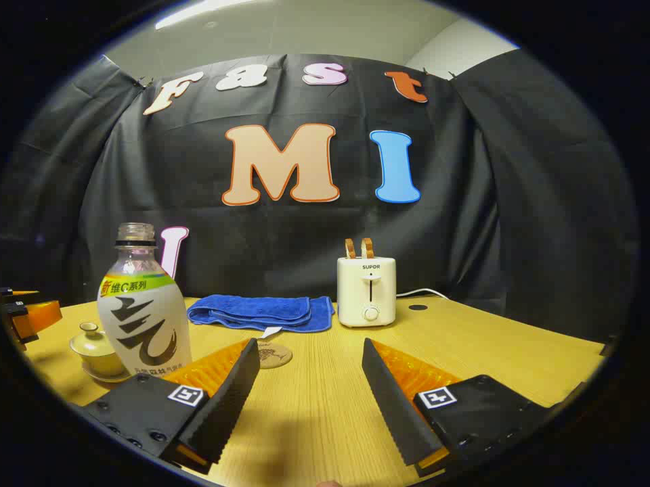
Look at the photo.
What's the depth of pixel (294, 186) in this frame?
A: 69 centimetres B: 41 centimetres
A
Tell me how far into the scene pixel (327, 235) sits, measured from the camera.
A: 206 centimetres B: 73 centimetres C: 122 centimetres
B
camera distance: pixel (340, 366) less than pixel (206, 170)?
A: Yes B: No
A
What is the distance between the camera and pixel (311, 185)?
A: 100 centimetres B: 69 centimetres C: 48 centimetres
B
